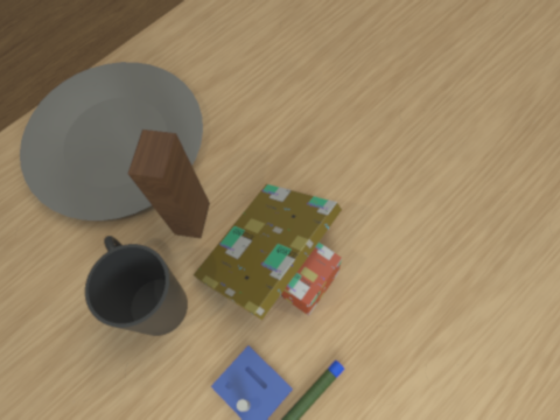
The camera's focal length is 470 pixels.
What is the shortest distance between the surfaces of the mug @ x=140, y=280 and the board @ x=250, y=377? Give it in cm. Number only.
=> 7.8
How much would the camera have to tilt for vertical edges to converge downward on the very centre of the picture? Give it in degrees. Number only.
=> 23
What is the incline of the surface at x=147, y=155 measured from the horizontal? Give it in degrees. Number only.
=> 0
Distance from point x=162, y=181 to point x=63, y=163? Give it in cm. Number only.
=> 27.8
